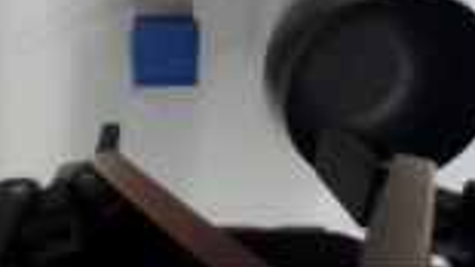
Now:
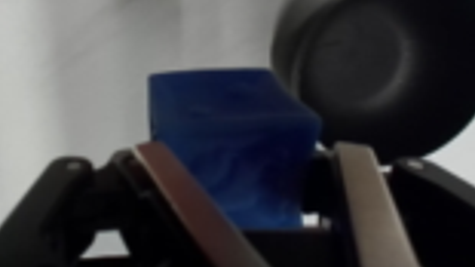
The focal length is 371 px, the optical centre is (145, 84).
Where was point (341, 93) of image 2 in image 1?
[330, 106]
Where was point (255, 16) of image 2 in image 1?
[255, 14]
